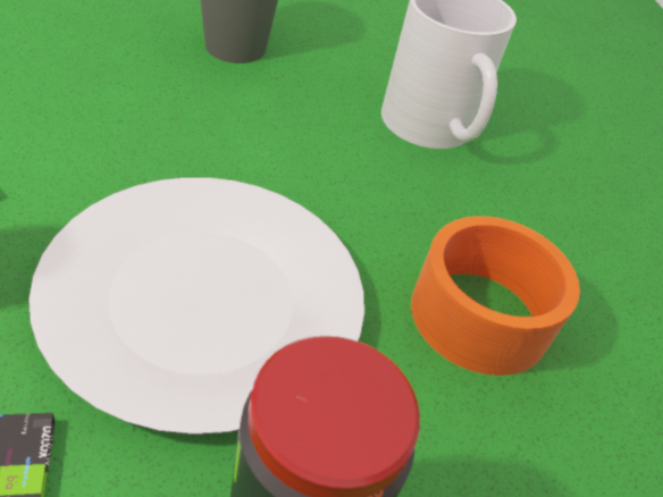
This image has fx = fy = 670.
estimated depth of the plate seen at (x=187, y=298) (centimetres) = 41.4
depth of pixel (x=486, y=99) (centimetres) = 50.5
camera range to pixel (x=43, y=477) (centimetres) = 32.5
the jar seen at (x=324, y=438) observed depth (centimetres) = 23.0
